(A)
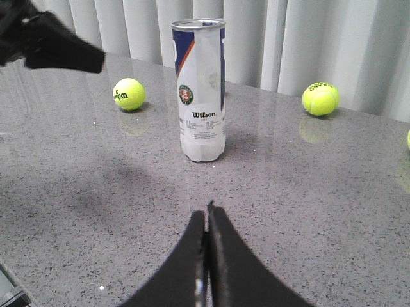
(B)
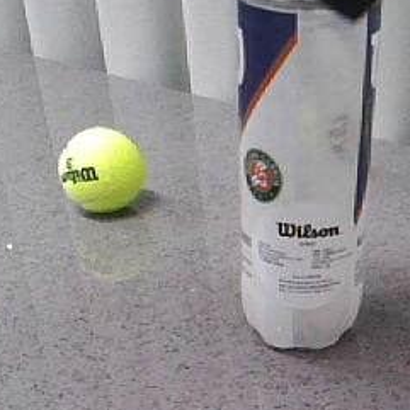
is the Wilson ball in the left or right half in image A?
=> left
